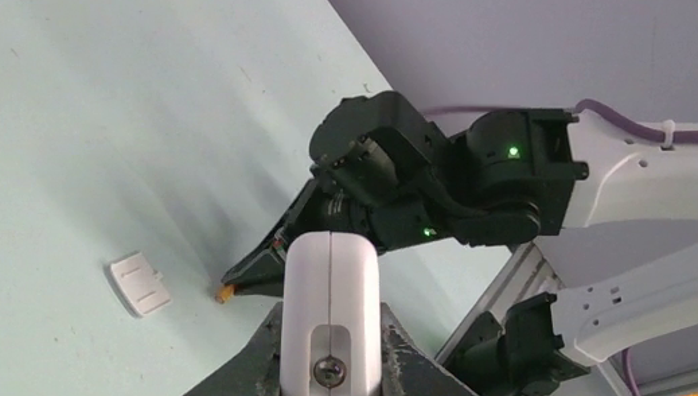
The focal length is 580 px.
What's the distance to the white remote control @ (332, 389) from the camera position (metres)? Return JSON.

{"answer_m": 0.086}

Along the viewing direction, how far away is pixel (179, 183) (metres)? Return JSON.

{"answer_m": 0.541}

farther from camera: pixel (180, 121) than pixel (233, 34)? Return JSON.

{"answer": false}

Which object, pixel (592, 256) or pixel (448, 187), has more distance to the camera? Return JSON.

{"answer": "pixel (592, 256)"}

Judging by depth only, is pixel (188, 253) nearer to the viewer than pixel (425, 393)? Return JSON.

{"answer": false}

